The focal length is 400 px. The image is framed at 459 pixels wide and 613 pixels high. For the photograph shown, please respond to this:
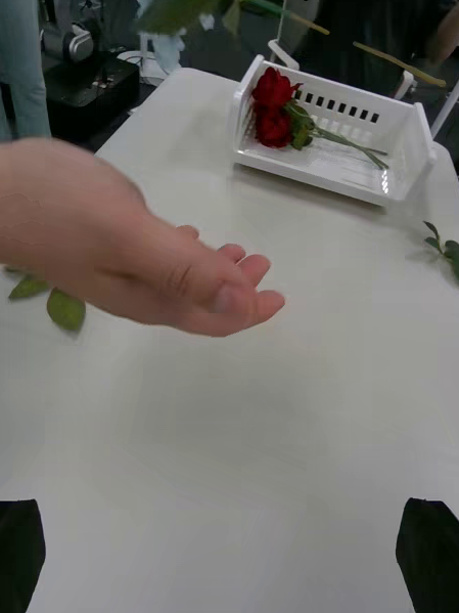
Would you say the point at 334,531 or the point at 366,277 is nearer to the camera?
the point at 334,531

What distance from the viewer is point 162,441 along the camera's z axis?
401 millimetres

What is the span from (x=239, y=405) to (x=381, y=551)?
193mm

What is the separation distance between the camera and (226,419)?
43.1 cm

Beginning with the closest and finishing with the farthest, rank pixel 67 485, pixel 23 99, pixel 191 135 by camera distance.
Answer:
pixel 67 485
pixel 191 135
pixel 23 99

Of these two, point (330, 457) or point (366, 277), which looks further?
point (366, 277)

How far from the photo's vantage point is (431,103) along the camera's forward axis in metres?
2.996

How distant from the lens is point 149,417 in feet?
1.364

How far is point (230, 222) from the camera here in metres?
0.652

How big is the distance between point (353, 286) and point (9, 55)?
63.49 inches

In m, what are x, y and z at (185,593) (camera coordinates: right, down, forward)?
(-0.036, 0.237, 0.324)

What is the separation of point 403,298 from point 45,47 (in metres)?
2.268

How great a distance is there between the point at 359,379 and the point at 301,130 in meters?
0.548

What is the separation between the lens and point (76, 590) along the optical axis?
311mm

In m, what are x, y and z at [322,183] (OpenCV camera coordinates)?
(0.169, -0.223, 0.734)

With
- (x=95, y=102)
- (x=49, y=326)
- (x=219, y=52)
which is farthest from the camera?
(x=219, y=52)

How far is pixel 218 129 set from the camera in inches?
33.44

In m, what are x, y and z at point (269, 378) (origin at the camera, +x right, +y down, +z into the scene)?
(0.047, 0.085, 0.476)

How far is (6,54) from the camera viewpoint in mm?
1482

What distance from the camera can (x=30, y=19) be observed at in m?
1.426

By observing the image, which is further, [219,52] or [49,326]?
[219,52]

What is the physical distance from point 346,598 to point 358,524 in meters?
0.064

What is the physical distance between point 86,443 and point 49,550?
0.093m
